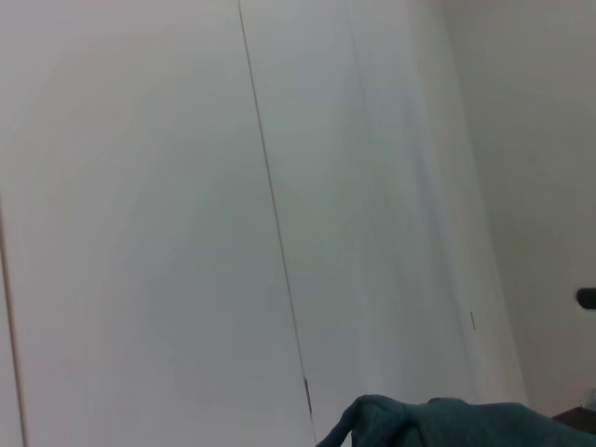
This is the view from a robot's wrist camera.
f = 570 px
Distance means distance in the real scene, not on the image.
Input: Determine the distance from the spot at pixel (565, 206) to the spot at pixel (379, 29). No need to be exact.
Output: The real-world distance between the spot at pixel (565, 206) and the spot at pixel (379, 29) is approximately 743 mm.
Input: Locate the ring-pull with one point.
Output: This image doesn't seem to have a ring-pull in it.
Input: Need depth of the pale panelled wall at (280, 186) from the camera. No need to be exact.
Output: The pale panelled wall at (280, 186) lies at roughly 754 mm from the camera.
